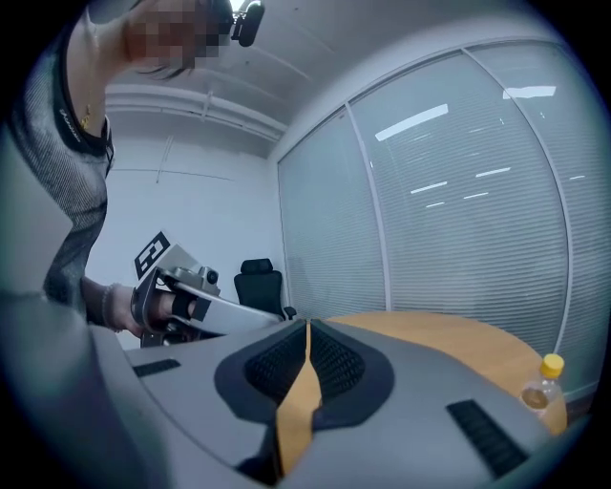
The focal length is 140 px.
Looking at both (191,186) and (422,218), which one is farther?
(191,186)

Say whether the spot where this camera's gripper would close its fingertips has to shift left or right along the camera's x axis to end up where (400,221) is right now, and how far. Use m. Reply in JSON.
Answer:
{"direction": "right", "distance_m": 0.558}

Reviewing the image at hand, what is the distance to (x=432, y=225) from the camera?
2.029 feet

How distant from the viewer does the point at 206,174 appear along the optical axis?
1373mm

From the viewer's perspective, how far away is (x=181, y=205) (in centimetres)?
119.0

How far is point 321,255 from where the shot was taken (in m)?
1.216

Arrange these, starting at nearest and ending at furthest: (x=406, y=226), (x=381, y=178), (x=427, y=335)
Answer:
(x=427, y=335), (x=406, y=226), (x=381, y=178)

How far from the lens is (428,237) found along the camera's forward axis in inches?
25.23

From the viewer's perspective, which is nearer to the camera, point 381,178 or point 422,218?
point 422,218

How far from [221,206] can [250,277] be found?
0.865 m

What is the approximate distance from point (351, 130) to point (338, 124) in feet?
0.575

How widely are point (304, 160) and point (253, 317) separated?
1.541 meters

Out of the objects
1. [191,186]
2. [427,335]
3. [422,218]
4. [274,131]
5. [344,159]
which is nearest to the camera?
[427,335]

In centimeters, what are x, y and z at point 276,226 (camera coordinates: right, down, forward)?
(-36.3, -25.6, 170.5)

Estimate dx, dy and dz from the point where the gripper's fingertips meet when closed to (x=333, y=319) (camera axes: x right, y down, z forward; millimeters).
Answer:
(164, 361, 671)

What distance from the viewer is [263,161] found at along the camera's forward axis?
1863 millimetres

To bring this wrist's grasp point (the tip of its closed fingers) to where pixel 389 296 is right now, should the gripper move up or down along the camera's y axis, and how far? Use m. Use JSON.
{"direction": "down", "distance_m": 0.249}

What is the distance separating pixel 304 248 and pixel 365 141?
1.029 metres

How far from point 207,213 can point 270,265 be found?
0.909 meters

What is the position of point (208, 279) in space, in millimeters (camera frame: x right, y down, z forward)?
(-121, 39, 157)

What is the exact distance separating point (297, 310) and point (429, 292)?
123.6 cm

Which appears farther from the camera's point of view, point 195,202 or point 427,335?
point 195,202

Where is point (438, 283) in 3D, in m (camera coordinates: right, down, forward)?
(0.705, 0.188, 0.598)

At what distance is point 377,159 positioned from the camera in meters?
0.811

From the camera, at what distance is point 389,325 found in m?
0.593

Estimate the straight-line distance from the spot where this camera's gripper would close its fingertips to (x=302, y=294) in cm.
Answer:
138.3

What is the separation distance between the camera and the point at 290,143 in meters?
1.474
